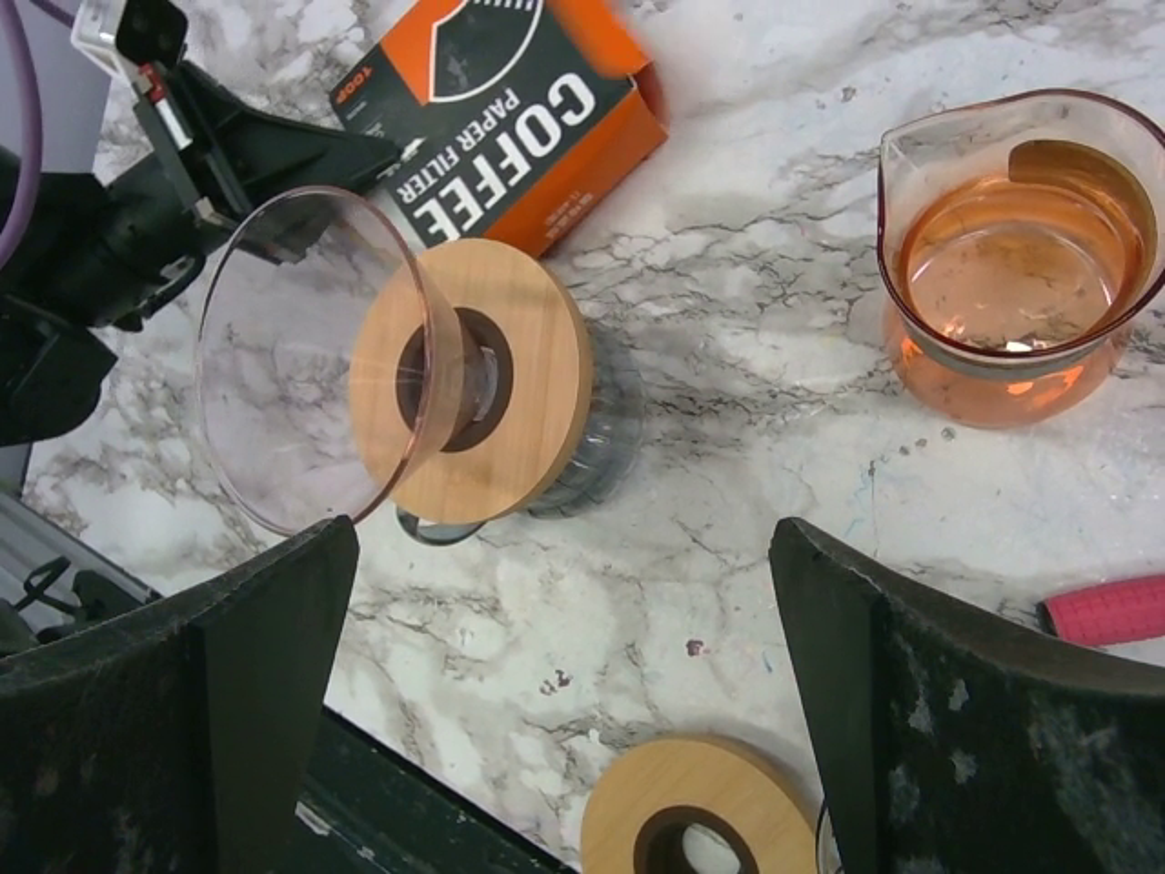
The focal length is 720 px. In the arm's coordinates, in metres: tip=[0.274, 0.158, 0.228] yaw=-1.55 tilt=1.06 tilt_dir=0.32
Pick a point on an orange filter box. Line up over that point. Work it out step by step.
Orange filter box: pixel (519, 104)
Spot straight below the gripper: (788, 526)
Offset right in the picture ≈ -0.109 m
Offset up in the picture ≈ 0.211 m
Picture right, in the arm's axes = (cos(yaw), sin(yaw)) = (cos(-1.55), sin(-1.55)) = (0.021, -1.000)
Picture up, in the arm's axes = (-sin(yaw), cos(yaw)) = (1.000, 0.021)
Move = offset right × picture right + offset up × picture up = -0.109 × (0.021, -1.000) + 0.211 × (1.000, 0.021) = (0.209, 0.113) m
New position = tip + move = (0.274, 0.158) + (0.209, 0.113) = (0.483, 0.271) m
Length of the move = √(0.209² + 0.113²) = 0.238 m
Lined up to begin with (within 0.02 m)? 0.238 ≥ 0.02, so no
